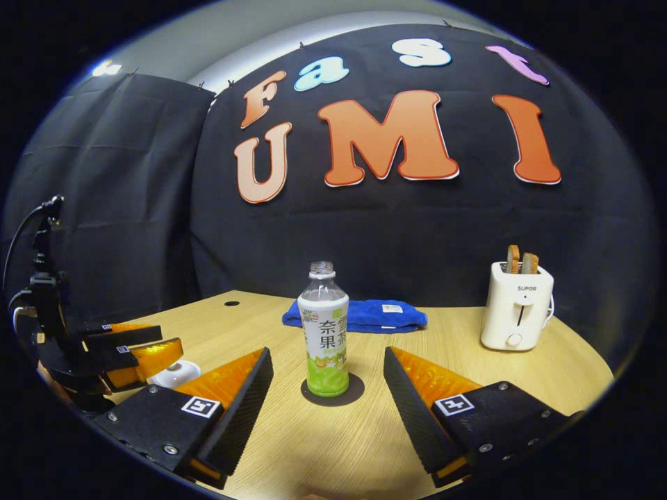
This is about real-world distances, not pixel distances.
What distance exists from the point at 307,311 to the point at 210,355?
0.278 metres

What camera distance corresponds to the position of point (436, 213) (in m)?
0.464

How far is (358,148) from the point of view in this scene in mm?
512

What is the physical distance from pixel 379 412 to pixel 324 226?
0.499m

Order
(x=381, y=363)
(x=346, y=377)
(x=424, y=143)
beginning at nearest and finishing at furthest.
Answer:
(x=346, y=377)
(x=381, y=363)
(x=424, y=143)

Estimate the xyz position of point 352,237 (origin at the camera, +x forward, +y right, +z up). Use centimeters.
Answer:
(56.3, 4.9, 3.7)

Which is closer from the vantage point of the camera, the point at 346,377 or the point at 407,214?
the point at 346,377

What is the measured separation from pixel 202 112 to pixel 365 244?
1276 mm

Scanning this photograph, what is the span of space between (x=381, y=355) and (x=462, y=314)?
23.8 centimetres

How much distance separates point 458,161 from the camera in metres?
0.413

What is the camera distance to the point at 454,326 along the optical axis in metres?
0.384

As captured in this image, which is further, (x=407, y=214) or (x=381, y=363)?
(x=407, y=214)

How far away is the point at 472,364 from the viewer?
0.248 m

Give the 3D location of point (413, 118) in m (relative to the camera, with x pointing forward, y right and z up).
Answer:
(0.437, 0.201, 0.371)

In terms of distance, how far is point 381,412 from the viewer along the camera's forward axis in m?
0.190

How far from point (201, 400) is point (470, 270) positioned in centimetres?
54.9

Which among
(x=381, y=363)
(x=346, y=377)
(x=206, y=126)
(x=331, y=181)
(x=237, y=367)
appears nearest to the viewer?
(x=237, y=367)

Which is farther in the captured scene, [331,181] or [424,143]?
[331,181]

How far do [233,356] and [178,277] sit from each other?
26.55 inches

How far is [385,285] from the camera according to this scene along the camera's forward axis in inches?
21.61

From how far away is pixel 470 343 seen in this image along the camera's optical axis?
1.011 feet

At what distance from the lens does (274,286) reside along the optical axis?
70.2cm

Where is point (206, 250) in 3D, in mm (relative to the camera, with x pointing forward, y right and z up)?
(842, -544, 1)
